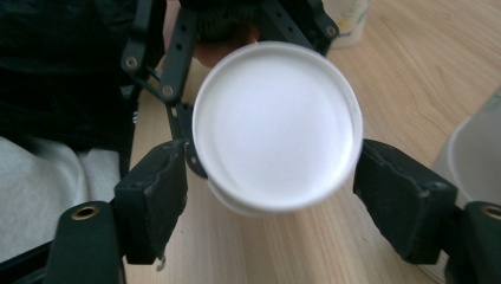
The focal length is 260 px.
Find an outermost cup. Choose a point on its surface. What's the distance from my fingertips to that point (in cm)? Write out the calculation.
Where the fingertips would meet: pixel (270, 161), depth ≈ 11.2 cm
Outermost cup: pixel (277, 115), depth ≈ 8.7 cm
Ahead = object depth − fingertip depth = 8.7 − 11.2 = -2.5 cm
Right of the fingertips ≈ 0.0 cm
Down from the fingertips ≈ -1.7 cm
Straight-line distance = √(ahead² + right² + down²) = √((-2.5)² + 0.0² + (-1.7)²) = 3.0 cm
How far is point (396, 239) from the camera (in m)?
0.076
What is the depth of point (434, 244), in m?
0.069
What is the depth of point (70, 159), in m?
0.315
